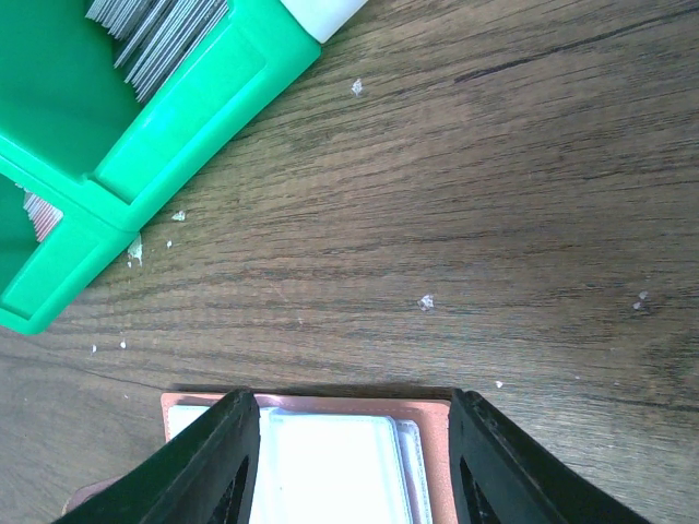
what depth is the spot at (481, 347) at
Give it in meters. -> Roughly 0.140 meters.
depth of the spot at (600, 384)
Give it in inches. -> Roughly 4.8 inches.
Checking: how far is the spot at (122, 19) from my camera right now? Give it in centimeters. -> Roughly 20.8 centimeters.
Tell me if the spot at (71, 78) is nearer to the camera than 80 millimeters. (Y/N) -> N.
